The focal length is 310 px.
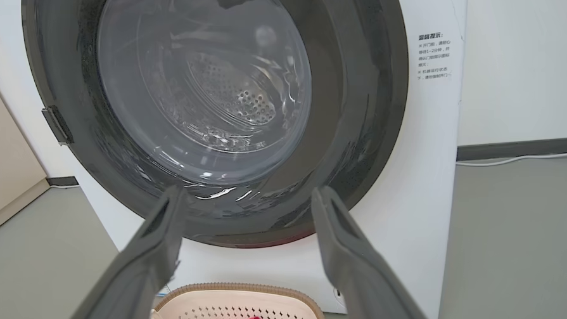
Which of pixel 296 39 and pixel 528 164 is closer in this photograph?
pixel 296 39

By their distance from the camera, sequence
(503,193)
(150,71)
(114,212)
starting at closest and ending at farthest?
(150,71), (114,212), (503,193)

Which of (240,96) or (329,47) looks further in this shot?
(240,96)

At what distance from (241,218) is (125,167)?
0.20m

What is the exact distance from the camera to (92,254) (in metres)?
0.93

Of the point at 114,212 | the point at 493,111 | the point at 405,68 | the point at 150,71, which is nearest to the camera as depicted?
the point at 405,68

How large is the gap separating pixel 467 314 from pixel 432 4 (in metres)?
0.53

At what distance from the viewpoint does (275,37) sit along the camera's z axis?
1.249ft

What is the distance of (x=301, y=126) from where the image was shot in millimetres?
411

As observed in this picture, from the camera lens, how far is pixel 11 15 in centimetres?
40.3

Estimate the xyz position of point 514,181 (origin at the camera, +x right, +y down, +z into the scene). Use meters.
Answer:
(0.599, 0.058, 0.874)

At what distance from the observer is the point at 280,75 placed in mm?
414

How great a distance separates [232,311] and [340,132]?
373 millimetres

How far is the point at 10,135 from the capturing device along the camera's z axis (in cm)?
124.3

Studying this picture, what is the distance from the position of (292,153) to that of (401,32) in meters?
0.19

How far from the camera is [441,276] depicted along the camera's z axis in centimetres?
52.2

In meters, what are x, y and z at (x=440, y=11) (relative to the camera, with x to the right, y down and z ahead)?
(0.159, -0.151, 0.338)

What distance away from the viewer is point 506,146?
1032 millimetres

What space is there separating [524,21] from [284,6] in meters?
0.88

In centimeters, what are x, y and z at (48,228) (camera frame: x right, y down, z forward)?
(-92.9, 27.3, 111.8)

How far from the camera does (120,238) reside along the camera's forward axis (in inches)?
22.85

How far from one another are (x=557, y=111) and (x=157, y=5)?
1184 millimetres

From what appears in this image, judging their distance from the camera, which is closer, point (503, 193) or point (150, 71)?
point (150, 71)
